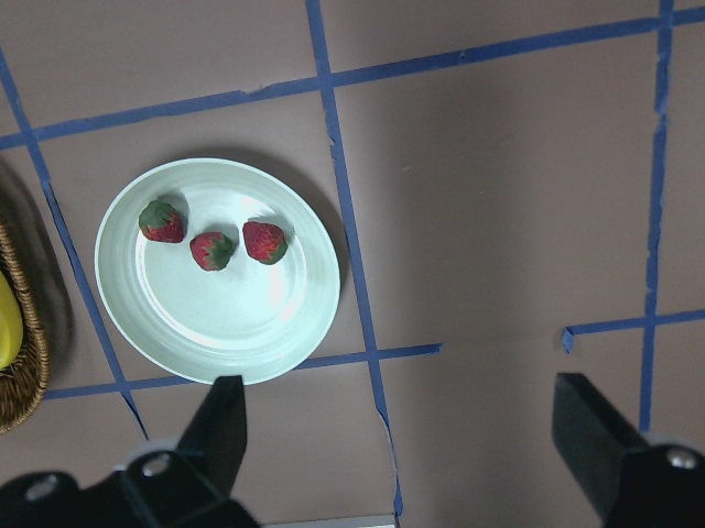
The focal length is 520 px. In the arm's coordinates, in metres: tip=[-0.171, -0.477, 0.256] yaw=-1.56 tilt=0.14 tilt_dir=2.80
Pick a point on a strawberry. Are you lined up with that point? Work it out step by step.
Strawberry: at (266, 244)
Spot straight below the gripper: (398, 200)
Error right in the picture ~ -0.100 m
Error up in the picture ~ -0.026 m
Picture right, in the arm's axes = (cos(yaw), sin(yaw)) = (cos(-1.56), sin(-1.56)) = (0.011, -1.000)
Picture up, in the arm's axes = (-sin(yaw), cos(yaw)) = (1.000, 0.011)
Move = error right * picture right + error up * picture up = -0.100 * (0.011, -1.000) + (-0.026) * (1.000, 0.011) = (-0.027, 0.100) m
New position = tip + move = (-0.171, -0.477) + (-0.027, 0.100) = (-0.198, -0.377) m
Distance to move = sqrt((-0.027)**2 + 0.100**2) = 0.104 m
Lined up (within 0.02 m)? 0.104 >= 0.02, so no
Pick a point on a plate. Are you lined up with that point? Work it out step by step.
Plate: at (248, 319)
Spot straight below the gripper: (398, 200)
Error right in the picture ~ -0.128 m
Error up in the picture ~ -0.102 m
Picture right, in the arm's axes = (cos(yaw), sin(yaw)) = (cos(-1.56), sin(-1.56)) = (0.011, -1.000)
Picture up, in the arm's axes = (-sin(yaw), cos(yaw)) = (1.000, 0.011)
Move = error right * picture right + error up * picture up = -0.128 * (0.011, -1.000) + (-0.102) * (1.000, 0.011) = (-0.103, 0.127) m
New position = tip + move = (-0.171, -0.477) + (-0.103, 0.127) = (-0.274, -0.350) m
Distance to move = sqrt((-0.103)**2 + 0.127**2) = 0.164 m
Lined up (within 0.02 m)? 0.164 >= 0.02, so no
